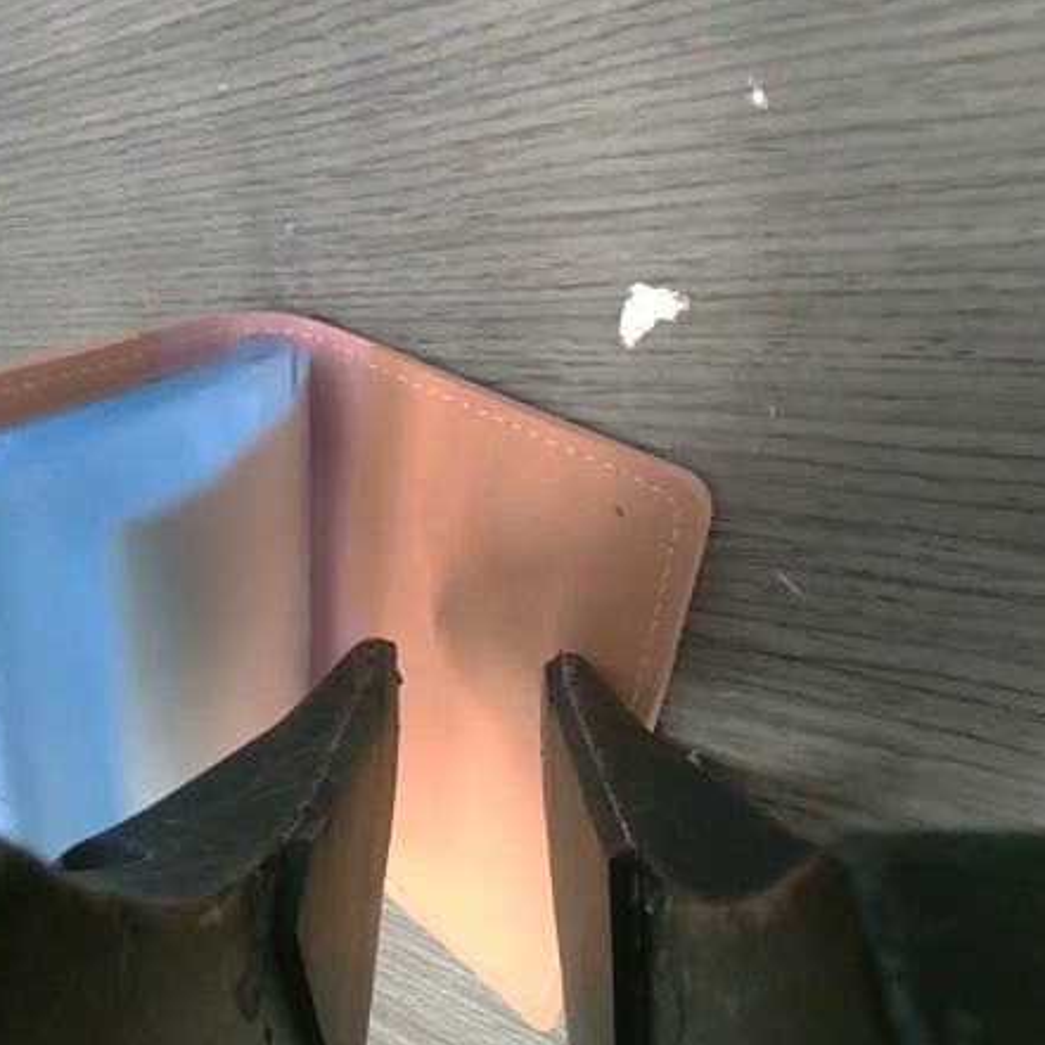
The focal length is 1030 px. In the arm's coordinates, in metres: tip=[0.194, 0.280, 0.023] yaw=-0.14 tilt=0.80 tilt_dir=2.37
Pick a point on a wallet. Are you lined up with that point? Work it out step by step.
Wallet: at (501, 536)
Spot straight below the gripper: (521, 641)
Error right in the image ≈ -0.004 m
Error up in the image ≈ 0.017 m
Image right, in the arm's axes = (cos(yaw), sin(yaw)) = (cos(-0.14), sin(-0.14)) = (0.990, -0.140)
Image up, in the arm's axes = (-sin(yaw), cos(yaw)) = (0.140, 0.990)
Move = error right · image right + error up · image up = -0.004 · (0.990, -0.140) + 0.017 · (0.140, 0.990) = (-0.002, 0.017) m
New position = tip + move = (0.194, 0.280) + (-0.002, 0.017) = (0.192, 0.297) m
Length of the move = √((-0.002)² + 0.017²) = 0.017 m
Lined up (within 0.02 m)? 0.017 < 0.02, so yes
